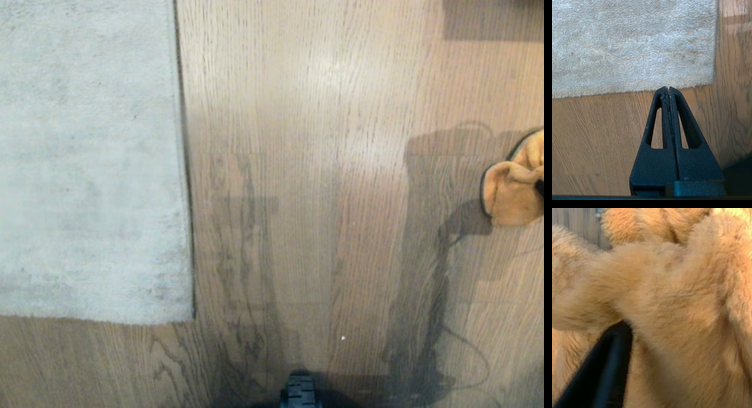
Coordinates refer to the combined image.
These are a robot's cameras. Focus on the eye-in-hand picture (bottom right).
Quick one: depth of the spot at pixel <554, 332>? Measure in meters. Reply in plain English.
The scene depth at the spot at pixel <554, 332> is 0.143 metres.
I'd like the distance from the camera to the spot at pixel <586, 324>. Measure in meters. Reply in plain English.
The range from the camera to the spot at pixel <586, 324> is 0.121 metres.
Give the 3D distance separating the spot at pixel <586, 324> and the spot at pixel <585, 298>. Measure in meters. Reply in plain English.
The real-world distance between the spot at pixel <586, 324> and the spot at pixel <585, 298> is approximately 0.011 metres.
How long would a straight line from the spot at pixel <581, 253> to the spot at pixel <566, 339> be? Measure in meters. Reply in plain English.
The estimated distance from the spot at pixel <566, 339> to the spot at pixel <581, 253> is 0.031 metres.
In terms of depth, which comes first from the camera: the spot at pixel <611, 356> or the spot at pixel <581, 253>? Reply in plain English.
Of the spot at pixel <581, 253> and the spot at pixel <611, 356>, the one nearer the lens is the spot at pixel <611, 356>.
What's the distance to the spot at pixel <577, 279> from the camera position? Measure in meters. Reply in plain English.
From the viewpoint of this photo, the spot at pixel <577, 279> is 0.116 metres away.
